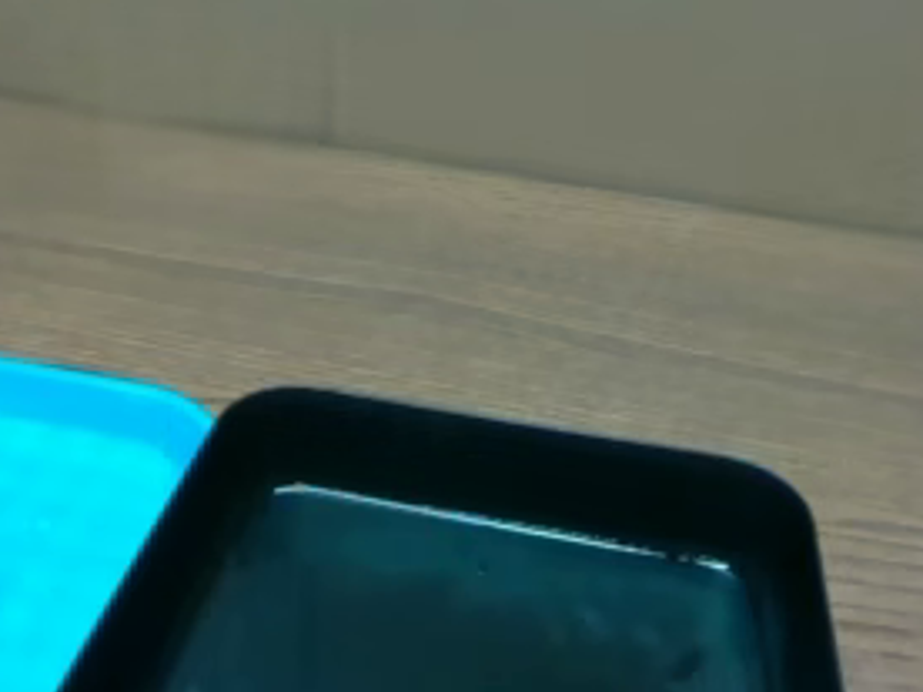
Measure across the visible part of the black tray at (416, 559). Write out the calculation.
True size ≈ 19.4 cm
Edge pixels: (118, 596), (824, 596)
Size in the image = 824 - 118 = 706 px
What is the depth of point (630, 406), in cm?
44.3
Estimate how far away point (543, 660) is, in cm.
31.8
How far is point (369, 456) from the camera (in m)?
0.37
